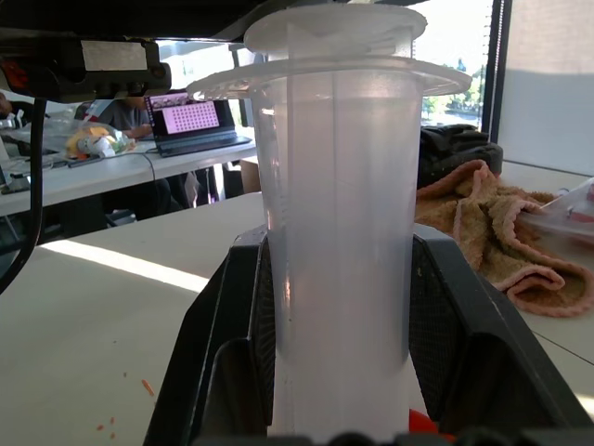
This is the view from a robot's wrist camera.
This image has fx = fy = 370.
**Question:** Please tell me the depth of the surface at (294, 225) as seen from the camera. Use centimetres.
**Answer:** Approx. 7.6 centimetres

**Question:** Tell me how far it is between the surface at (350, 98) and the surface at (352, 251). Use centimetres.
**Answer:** Approx. 3.0 centimetres

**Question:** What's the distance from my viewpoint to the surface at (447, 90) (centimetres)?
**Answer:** Approx. 7.9 centimetres

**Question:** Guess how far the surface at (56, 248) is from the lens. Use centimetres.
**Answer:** Approx. 50.2 centimetres

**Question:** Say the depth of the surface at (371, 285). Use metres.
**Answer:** Approx. 0.076 metres

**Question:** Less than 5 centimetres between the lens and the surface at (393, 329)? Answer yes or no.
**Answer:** No

